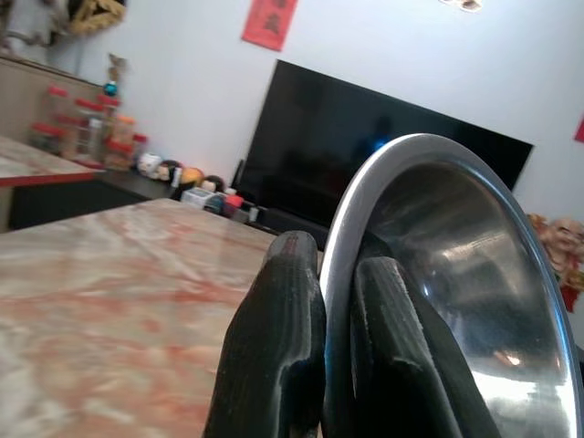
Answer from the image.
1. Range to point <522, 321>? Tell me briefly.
Point <522, 321> sits about 15.7 centimetres away.
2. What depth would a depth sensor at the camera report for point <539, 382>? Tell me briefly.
15.1 centimetres, roughly.
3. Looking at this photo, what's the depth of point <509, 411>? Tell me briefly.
Depth: 14.7 centimetres.
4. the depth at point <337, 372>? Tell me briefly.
Looks like 7.2 centimetres.
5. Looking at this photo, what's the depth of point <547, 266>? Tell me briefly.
About 15.5 centimetres from the camera.
